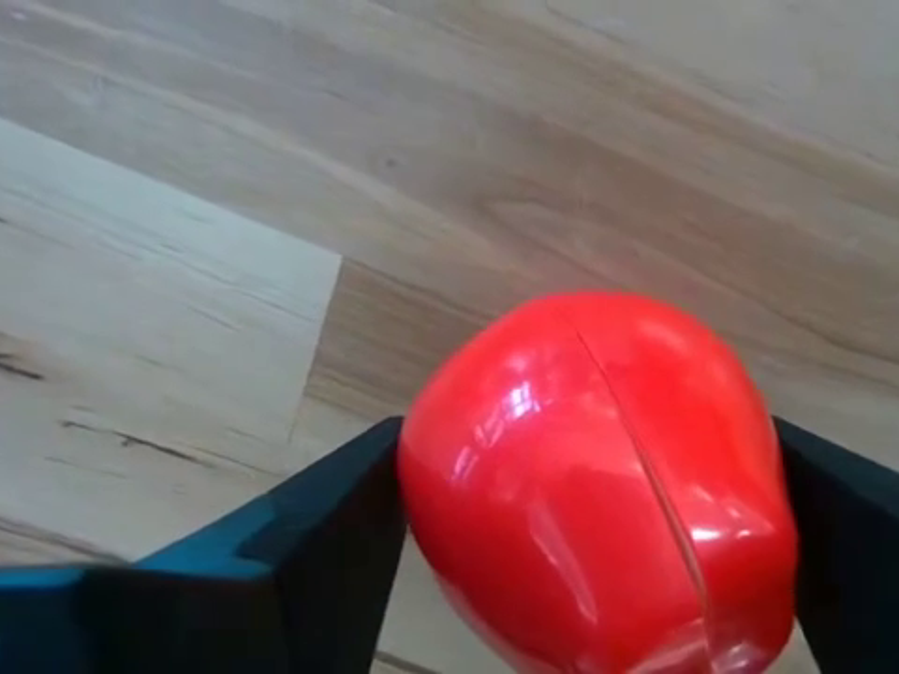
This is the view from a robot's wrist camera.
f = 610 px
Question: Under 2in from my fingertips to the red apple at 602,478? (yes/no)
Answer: Yes

